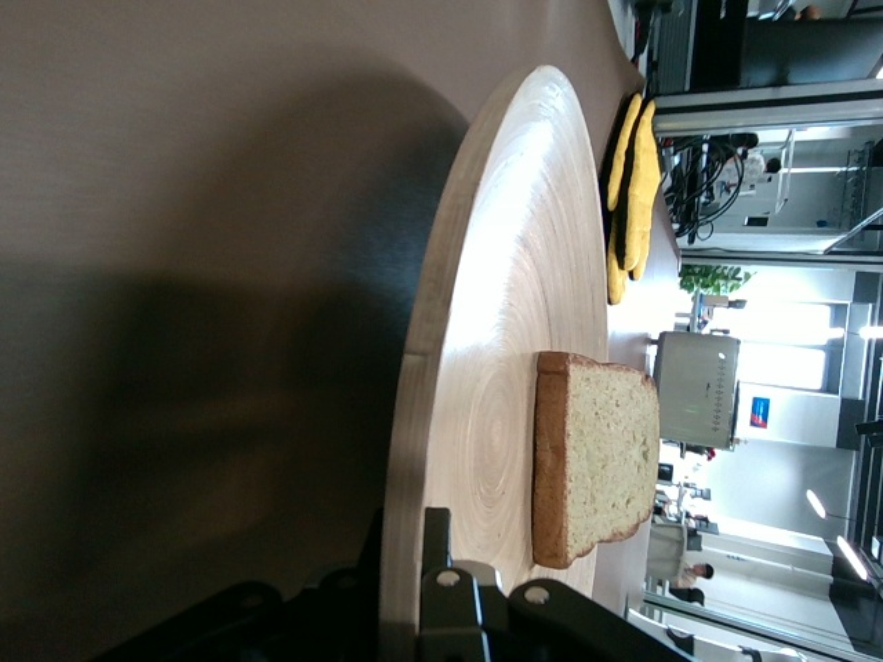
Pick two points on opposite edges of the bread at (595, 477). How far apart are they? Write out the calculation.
Physical span ≈ 10.3 cm
Edge pixels: (594, 546), (598, 362)
Span in pixels = √((598 − 594)² + (546 − 362)²) = 184 px
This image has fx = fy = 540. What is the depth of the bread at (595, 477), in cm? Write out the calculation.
Distance from the camera = focal length × physical span / span in pixels = 540 × 10.3 / 184 = 30.2 cm
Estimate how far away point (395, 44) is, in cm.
18.5
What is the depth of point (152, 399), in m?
0.114
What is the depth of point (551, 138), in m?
0.230
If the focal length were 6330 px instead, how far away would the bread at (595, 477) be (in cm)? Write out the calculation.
Distance from the camera = focal length × physical span / span in pixels = 6330 × 10.3 / 184 = 354.3 cm
